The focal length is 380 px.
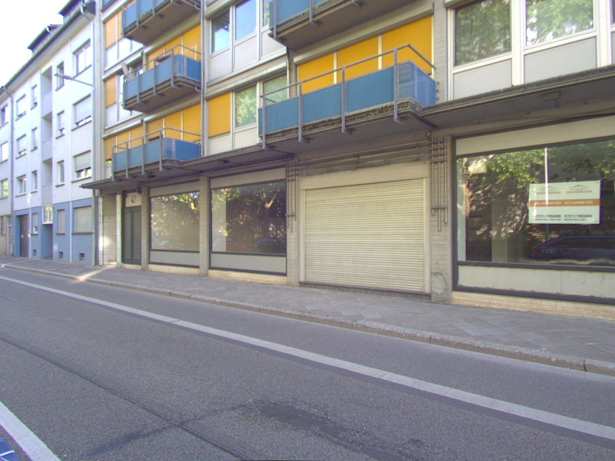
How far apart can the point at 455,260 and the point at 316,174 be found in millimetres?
4030

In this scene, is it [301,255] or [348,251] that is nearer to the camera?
[348,251]

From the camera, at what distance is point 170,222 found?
1615cm

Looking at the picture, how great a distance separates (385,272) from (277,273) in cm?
331

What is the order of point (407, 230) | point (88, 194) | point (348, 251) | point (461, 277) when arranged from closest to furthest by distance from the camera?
point (461, 277), point (407, 230), point (348, 251), point (88, 194)

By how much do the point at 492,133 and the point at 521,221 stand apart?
7.81 meters

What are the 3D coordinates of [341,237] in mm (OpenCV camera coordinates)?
(837, 168, 9707)

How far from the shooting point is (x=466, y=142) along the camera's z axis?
7.96 meters

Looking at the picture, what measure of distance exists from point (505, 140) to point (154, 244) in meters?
13.1

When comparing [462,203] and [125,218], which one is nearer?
[462,203]

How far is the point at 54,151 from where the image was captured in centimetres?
2187

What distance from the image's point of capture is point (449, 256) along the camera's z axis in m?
8.02

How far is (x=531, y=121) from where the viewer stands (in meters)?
7.30

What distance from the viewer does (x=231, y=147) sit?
487 inches

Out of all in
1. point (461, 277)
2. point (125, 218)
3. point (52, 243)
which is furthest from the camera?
point (52, 243)

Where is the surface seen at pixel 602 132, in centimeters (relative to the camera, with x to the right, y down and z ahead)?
(482, -156, 665)

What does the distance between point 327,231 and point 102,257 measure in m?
13.1

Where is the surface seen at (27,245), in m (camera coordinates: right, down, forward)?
(-20.06, 1.06, 26.13)

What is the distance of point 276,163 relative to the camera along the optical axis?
429 inches

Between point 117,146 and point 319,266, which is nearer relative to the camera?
point 319,266

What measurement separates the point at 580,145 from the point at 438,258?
10.1ft

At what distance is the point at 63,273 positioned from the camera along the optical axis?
1602 centimetres

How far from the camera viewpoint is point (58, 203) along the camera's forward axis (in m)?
21.4
